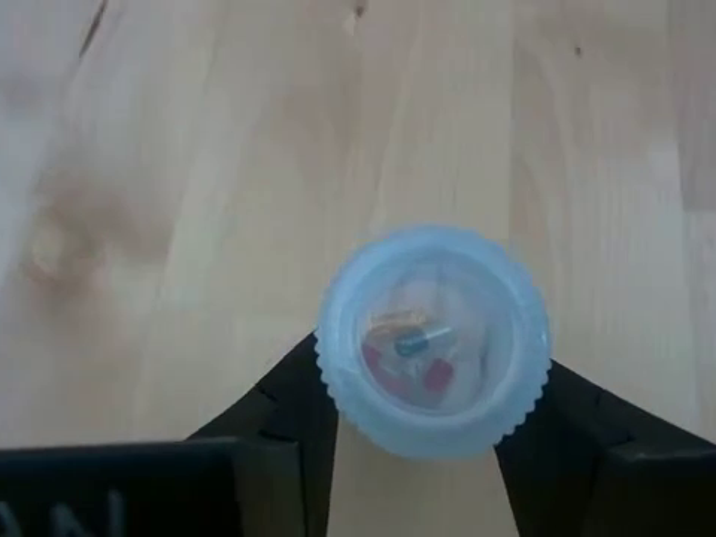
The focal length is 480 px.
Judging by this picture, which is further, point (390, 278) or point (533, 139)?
point (533, 139)

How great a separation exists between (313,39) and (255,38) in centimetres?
1.9

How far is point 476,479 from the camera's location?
116 millimetres

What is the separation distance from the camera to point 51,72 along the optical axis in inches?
6.28

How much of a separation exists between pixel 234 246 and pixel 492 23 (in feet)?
0.354

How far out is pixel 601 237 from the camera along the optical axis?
0.430ft

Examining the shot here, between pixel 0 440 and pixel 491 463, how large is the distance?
0.126 meters

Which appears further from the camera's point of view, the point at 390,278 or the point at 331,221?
the point at 331,221

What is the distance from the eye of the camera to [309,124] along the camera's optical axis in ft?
0.483

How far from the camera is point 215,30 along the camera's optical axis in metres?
0.160

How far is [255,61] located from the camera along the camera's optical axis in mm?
155

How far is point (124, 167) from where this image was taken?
0.482 ft

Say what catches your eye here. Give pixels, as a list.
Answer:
- clear bottle (433,342)

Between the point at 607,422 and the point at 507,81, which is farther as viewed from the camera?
the point at 507,81

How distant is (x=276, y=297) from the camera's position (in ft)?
0.433

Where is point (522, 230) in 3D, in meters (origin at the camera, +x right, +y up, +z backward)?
(0.046, 0.011, -0.133)

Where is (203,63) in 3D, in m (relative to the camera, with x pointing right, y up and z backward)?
(-0.050, 0.066, -0.156)
